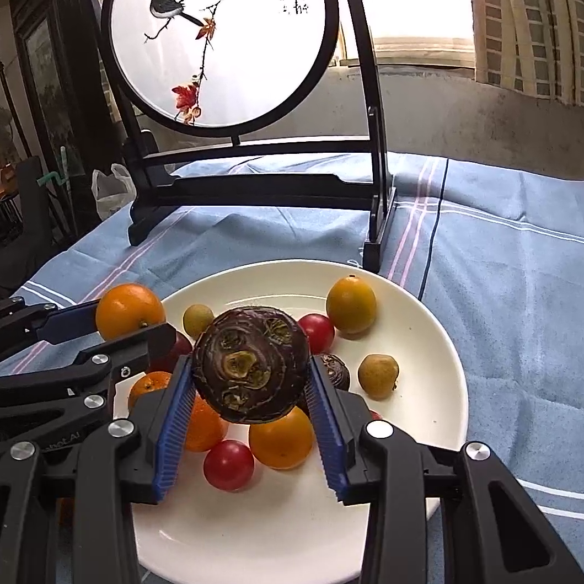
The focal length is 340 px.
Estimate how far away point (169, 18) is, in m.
0.305
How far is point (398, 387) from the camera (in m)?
0.203
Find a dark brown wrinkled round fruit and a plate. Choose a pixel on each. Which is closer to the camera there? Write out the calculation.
Dark brown wrinkled round fruit: at (253, 355), depth ≈ 11.0 cm
Plate: at (277, 539), depth ≈ 14.5 cm
Compare the depths: 11.0 < 14.5
Answer: dark brown wrinkled round fruit
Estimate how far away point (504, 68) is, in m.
0.507
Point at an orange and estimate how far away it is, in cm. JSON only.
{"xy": [127, 307], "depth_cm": 16.2}
